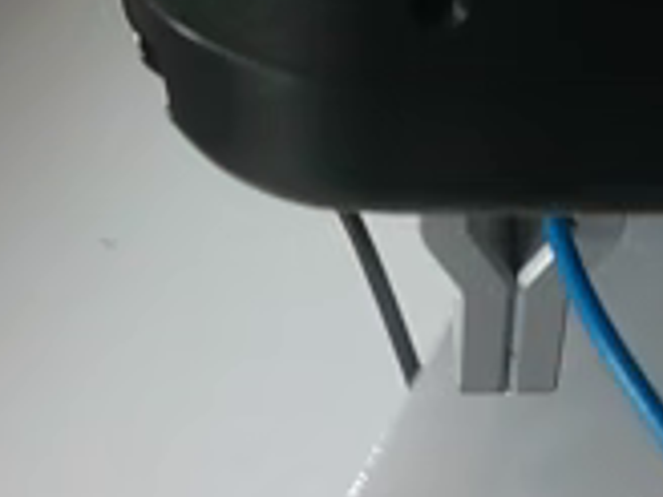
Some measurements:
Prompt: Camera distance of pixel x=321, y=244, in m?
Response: 1.263

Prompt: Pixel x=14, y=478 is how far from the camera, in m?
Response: 1.200

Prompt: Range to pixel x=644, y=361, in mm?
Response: 197

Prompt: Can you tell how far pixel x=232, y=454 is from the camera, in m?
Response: 1.116

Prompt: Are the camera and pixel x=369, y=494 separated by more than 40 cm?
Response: no

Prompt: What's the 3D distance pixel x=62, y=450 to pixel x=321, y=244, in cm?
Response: 32.5

